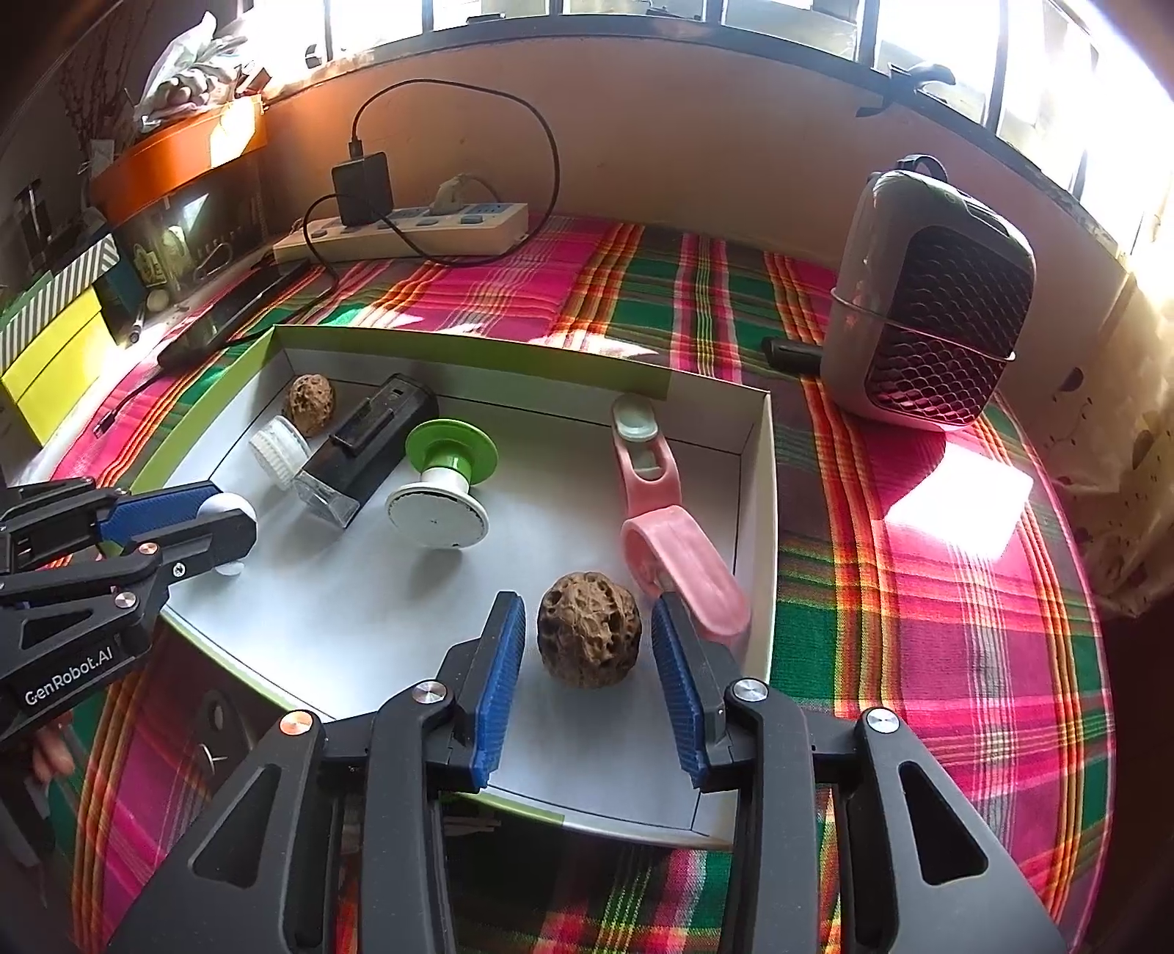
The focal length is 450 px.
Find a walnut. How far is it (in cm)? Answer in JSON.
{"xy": [588, 621], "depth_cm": 10.9}
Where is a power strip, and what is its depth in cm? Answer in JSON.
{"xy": [491, 227], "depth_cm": 29.7}
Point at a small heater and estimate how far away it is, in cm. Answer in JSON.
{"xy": [931, 296], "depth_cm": 14.0}
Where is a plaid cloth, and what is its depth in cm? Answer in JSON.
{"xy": [679, 293], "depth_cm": 28.2}
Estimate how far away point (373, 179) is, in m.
0.300
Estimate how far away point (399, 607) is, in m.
0.136
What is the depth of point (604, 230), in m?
0.360
